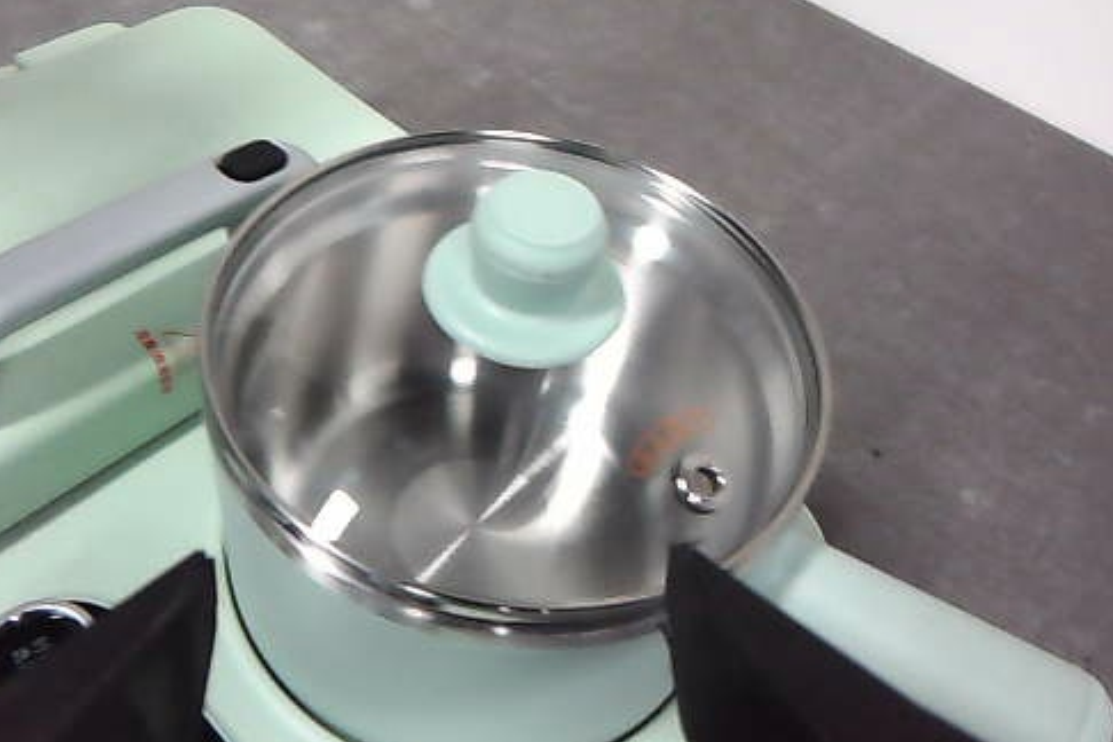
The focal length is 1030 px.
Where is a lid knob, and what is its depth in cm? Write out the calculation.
Position in the image: (521, 282)
Edges: (465, 344), (601, 208)
Size in the image = sqrt((601 - 465)^2 + (344 - 208)^2) = 192 px
Physical size: about 4.3 cm
Distance = focal length * physical size / size in the image = 1030 * 4.3 / 192 = 23.1 cm
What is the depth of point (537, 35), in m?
0.62
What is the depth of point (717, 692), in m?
0.10
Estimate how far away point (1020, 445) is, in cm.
43.8
